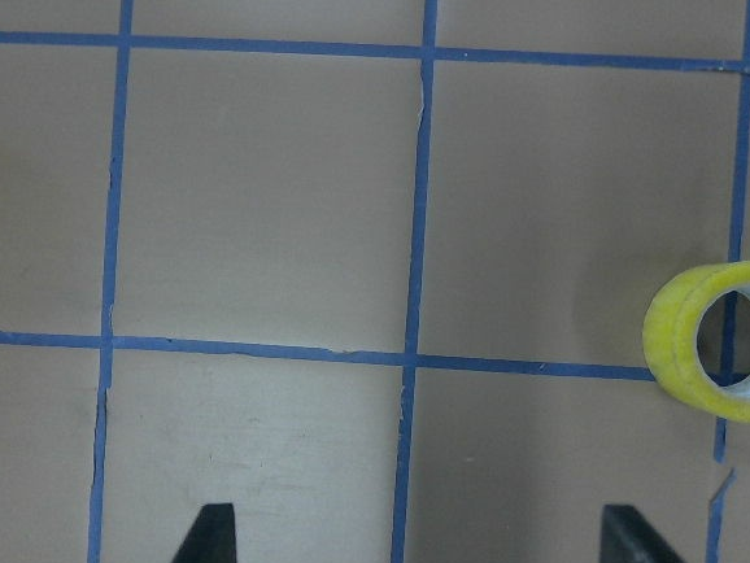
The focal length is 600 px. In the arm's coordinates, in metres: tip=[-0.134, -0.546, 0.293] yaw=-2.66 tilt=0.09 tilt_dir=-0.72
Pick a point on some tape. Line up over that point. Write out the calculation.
Tape: pixel (679, 306)
Where the gripper would land: (396, 371)
Gap right in the image ≈ 0.192 m
Gap up in the image ≈ 0.048 m
Image right, in the arm's axes = (cos(yaw), sin(yaw)) = (cos(-2.66), sin(-2.66)) = (-0.886, -0.463)
Image up, in the arm's axes = (-sin(yaw), cos(yaw)) = (0.463, -0.886)
Move = gap right × image right + gap up × image up = 0.192 × (-0.886, -0.463) + 0.048 × (0.463, -0.886) = (-0.148, -0.131) m
Target = tip + move = (-0.134, -0.546) + (-0.148, -0.131) = (-0.282, -0.677) m
Distance to move = √((-0.148)² + (-0.131)²) = 0.198 m
Lined up before moving (within 0.02 m)? 0.198 ≥ 0.02, so no
